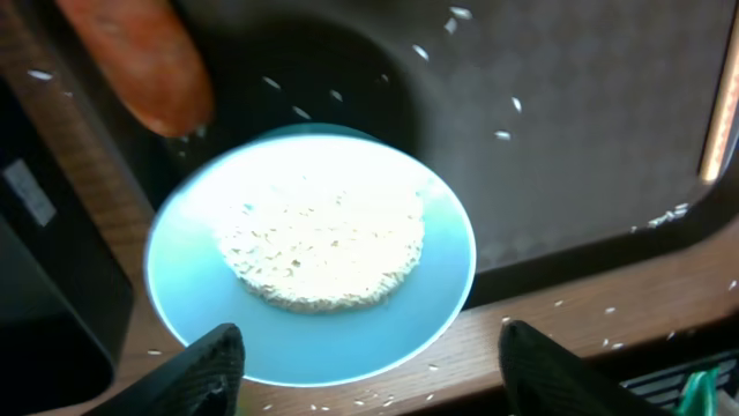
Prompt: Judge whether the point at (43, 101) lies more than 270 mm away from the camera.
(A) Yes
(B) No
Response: (B)

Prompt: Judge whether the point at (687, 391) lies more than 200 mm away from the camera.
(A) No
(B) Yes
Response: (B)

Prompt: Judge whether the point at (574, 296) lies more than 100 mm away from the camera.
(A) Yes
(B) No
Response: (A)

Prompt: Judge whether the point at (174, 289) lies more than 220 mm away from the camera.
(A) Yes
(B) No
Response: (B)

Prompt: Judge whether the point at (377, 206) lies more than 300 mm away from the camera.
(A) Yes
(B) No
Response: (B)

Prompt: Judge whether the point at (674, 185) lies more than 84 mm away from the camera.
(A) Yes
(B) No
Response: (A)

